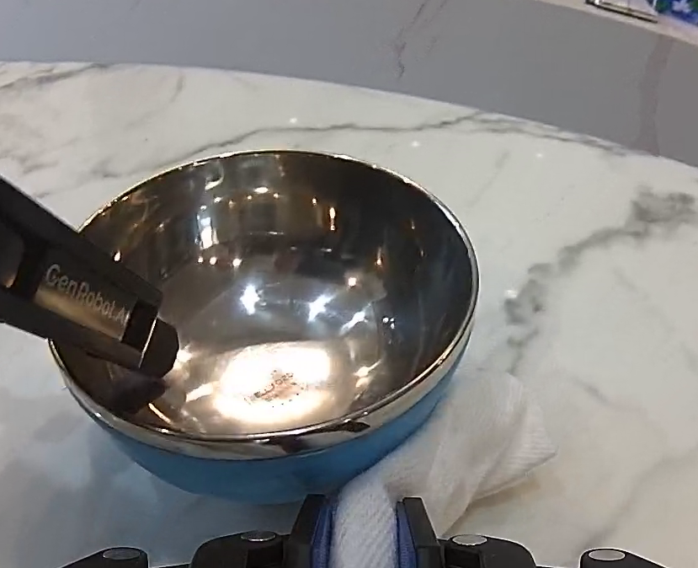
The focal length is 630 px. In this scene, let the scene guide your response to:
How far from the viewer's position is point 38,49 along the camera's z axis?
161.1 cm

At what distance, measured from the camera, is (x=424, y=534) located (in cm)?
10.6

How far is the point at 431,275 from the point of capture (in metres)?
0.179

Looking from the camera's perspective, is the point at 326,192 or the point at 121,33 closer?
the point at 326,192

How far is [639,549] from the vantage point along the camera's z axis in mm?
188

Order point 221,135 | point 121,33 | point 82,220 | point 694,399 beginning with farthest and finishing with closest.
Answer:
point 121,33, point 221,135, point 82,220, point 694,399

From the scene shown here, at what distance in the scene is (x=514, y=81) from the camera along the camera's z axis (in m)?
1.288

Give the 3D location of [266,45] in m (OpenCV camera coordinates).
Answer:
(-0.196, -0.570, 1.425)

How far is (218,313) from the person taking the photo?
199 mm

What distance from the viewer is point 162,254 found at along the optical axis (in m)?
0.198

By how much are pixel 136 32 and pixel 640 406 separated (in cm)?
159.7

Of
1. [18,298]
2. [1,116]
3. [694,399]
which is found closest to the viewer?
[18,298]

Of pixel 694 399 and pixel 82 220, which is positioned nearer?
pixel 694 399

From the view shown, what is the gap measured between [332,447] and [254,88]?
387 millimetres

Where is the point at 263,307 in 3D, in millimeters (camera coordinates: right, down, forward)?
(-27, 7, 200)

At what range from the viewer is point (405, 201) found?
0.189 meters

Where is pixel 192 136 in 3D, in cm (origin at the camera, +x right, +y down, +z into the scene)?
(-10.2, -9.8, 39.9)

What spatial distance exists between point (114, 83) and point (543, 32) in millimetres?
1003

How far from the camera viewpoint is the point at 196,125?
0.412m

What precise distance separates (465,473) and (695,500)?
12.1 cm

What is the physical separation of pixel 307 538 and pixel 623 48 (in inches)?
51.67

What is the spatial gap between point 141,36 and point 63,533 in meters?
1.574

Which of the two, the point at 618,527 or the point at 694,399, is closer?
the point at 618,527
